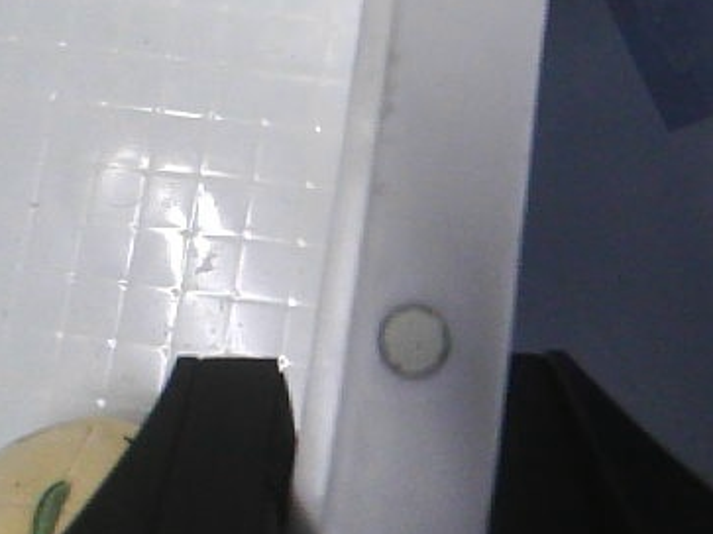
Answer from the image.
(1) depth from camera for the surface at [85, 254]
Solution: about 36.0 cm
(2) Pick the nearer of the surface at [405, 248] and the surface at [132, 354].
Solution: the surface at [405, 248]
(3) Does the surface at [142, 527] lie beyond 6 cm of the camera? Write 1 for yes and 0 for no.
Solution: 1
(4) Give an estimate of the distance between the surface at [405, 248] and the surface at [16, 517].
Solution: about 30.0 cm
